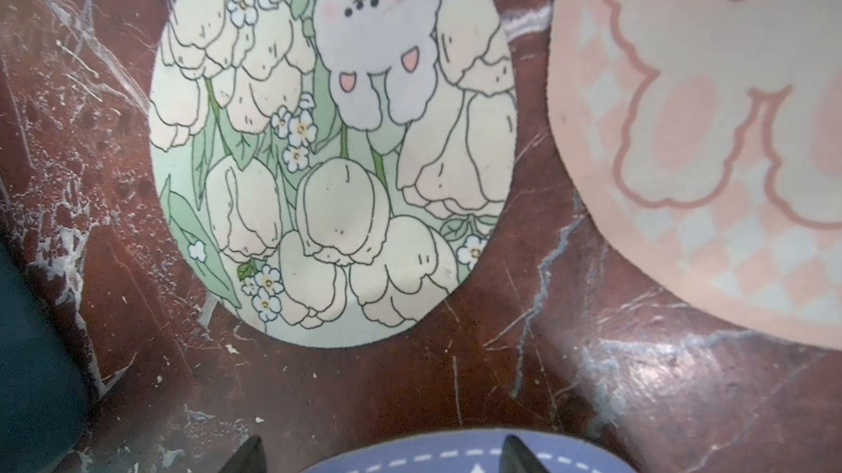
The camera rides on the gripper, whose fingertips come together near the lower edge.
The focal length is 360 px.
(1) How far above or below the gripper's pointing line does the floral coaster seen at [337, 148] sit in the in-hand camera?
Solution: 5.6 cm up in the tool frame.
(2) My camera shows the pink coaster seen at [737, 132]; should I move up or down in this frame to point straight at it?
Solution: Go up.
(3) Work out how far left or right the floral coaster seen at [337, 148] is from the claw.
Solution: It's 2.0 cm left.
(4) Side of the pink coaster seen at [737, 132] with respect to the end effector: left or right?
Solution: Going by the photo, right.
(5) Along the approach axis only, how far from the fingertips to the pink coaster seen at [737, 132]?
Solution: About 5.1 cm, forward only.
